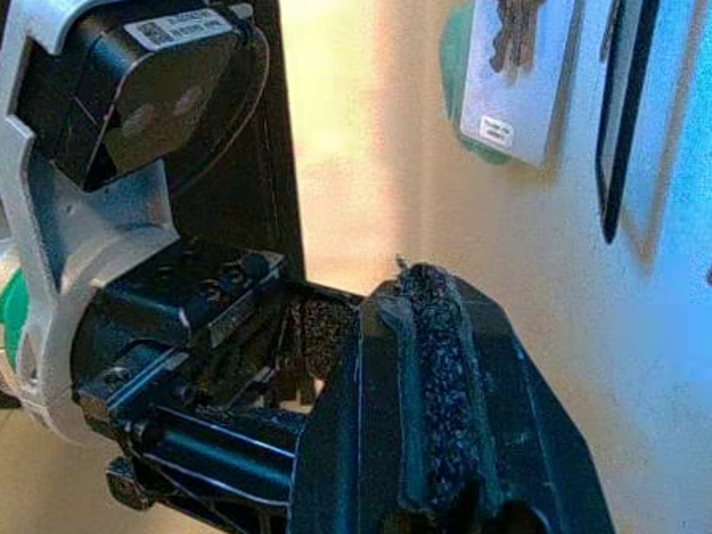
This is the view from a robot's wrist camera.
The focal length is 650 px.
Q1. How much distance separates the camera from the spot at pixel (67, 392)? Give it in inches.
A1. Approx. 6.8 in.

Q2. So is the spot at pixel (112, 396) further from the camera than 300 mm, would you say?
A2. Nope.

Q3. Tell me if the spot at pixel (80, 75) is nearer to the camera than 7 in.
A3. Yep.

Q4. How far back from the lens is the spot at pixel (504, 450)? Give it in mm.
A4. Approx. 70 mm.

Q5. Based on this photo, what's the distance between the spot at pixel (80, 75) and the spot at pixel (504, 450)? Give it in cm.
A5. Approx. 11.1 cm.

